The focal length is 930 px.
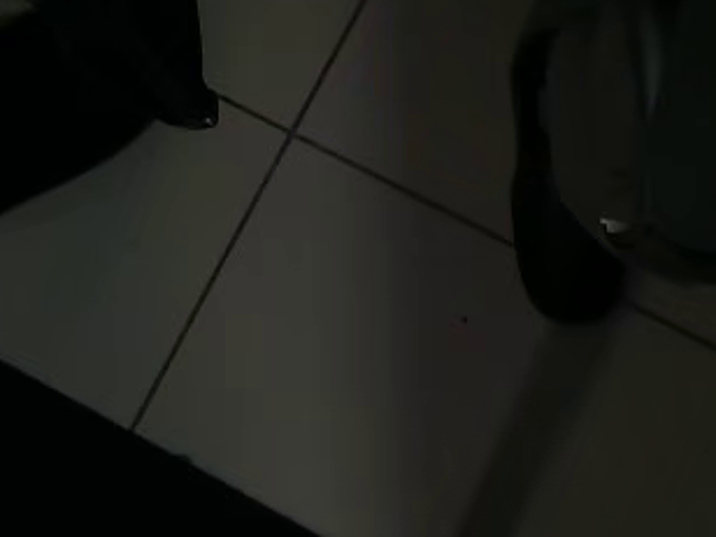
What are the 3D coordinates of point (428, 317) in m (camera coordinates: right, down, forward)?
(0.047, 0.032, 0.605)

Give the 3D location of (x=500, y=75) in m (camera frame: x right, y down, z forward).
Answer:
(0.096, -0.129, 0.606)

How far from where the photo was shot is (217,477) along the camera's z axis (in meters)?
0.62

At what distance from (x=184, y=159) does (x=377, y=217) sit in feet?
0.46

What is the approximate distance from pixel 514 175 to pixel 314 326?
165 mm

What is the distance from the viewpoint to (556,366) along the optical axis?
23.26 inches

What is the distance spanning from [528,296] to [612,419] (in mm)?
95

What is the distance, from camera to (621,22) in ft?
0.86

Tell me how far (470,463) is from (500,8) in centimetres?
30.2

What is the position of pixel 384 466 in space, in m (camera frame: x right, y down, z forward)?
(0.018, 0.128, 0.604)

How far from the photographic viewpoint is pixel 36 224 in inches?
25.64

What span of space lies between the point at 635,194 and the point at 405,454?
363 mm

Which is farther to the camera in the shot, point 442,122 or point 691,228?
point 442,122

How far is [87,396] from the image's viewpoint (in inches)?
24.93

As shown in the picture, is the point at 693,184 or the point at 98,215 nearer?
the point at 693,184

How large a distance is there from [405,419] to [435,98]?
213mm

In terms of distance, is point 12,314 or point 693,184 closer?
point 693,184

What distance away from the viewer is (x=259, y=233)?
2.053ft

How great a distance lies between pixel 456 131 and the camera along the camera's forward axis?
61.0 cm

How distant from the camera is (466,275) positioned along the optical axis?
0.60m

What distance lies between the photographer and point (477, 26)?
610 mm
